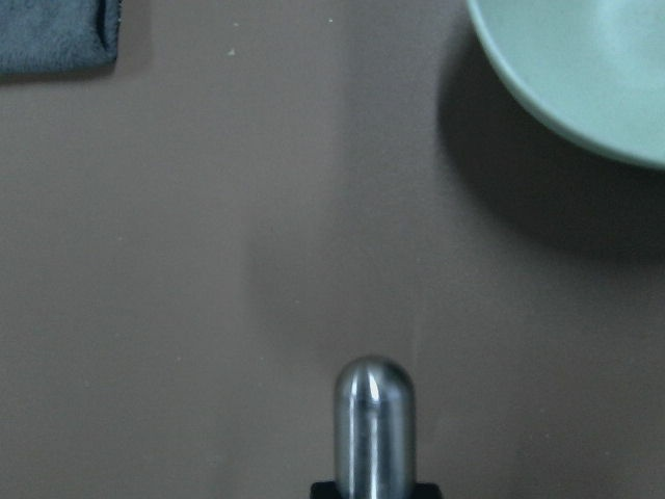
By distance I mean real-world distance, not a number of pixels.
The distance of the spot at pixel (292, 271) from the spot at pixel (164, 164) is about 3.1 in.
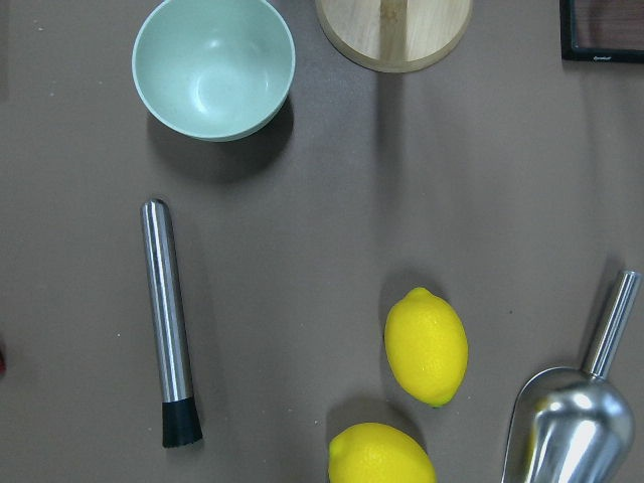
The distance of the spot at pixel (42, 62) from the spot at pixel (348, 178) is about 12.3 in.
